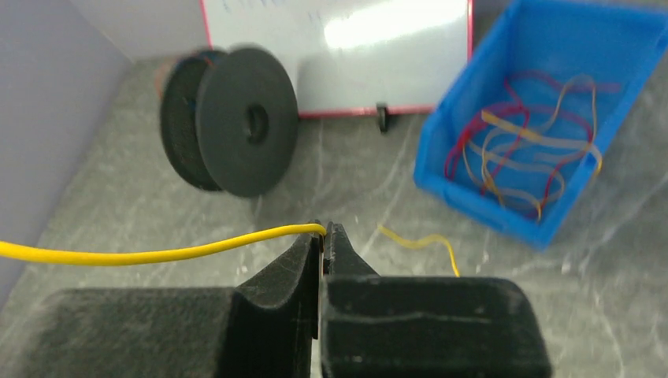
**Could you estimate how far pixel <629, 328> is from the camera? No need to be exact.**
0.32 meters

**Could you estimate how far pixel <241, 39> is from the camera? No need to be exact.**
0.54 meters

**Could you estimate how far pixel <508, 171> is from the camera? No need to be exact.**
0.41 meters

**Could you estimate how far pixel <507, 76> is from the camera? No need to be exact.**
0.45 meters

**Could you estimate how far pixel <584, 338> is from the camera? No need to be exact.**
0.33 meters

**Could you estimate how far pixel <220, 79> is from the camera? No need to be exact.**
0.39 meters

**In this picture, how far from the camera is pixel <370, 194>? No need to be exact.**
0.47 meters

